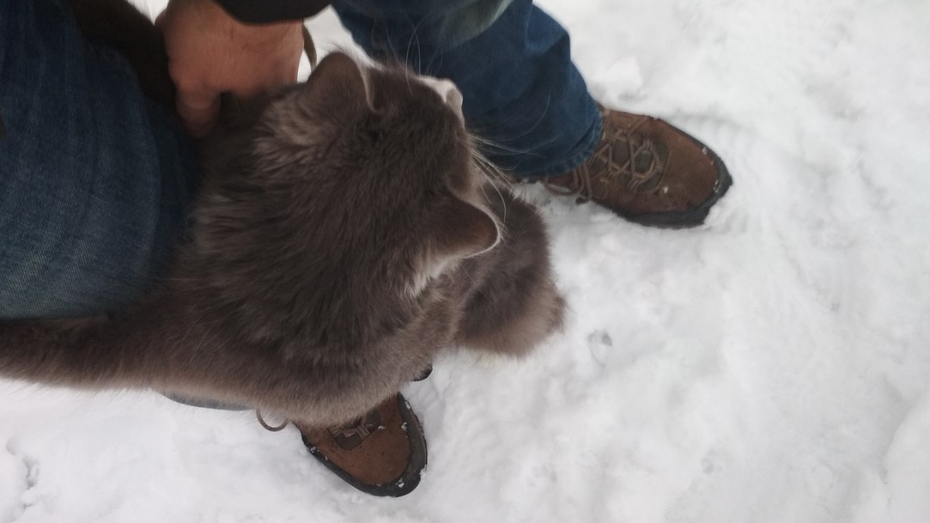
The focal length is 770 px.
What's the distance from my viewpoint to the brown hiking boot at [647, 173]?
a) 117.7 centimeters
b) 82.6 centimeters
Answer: b
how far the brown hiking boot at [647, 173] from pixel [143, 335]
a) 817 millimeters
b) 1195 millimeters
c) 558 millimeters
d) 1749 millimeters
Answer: c
